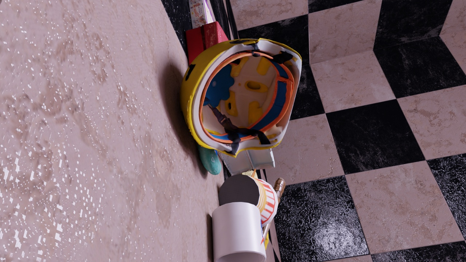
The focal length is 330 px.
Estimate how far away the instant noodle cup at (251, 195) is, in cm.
77.6
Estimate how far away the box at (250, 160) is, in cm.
88.8
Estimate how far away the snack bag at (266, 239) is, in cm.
107.7
